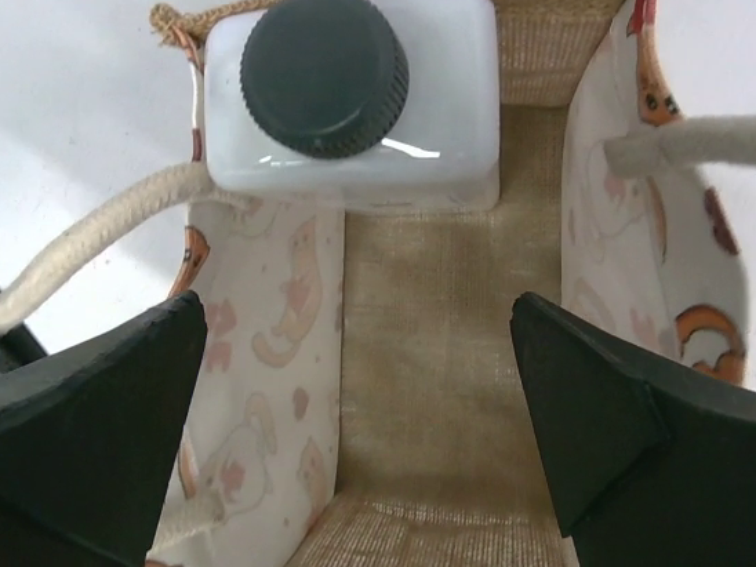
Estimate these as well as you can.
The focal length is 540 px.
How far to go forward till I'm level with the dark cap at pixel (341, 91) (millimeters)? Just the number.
13

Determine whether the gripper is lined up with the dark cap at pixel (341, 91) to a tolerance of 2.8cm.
no

